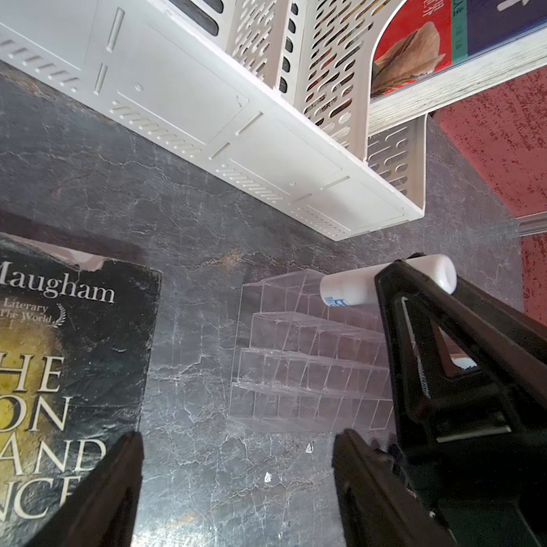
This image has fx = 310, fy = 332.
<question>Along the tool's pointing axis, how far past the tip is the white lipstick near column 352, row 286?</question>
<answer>0.087 m</answer>
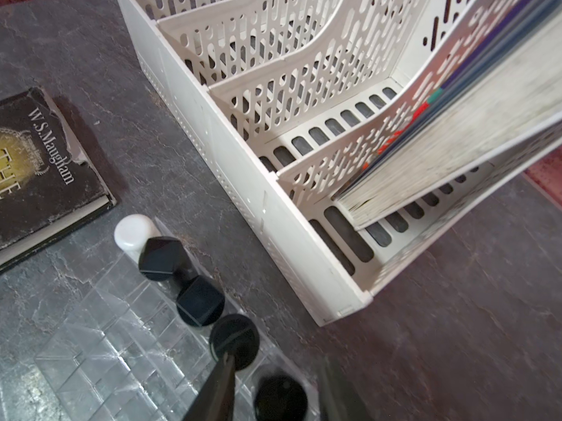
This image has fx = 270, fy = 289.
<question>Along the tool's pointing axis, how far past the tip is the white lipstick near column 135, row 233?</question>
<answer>0.048 m</answer>
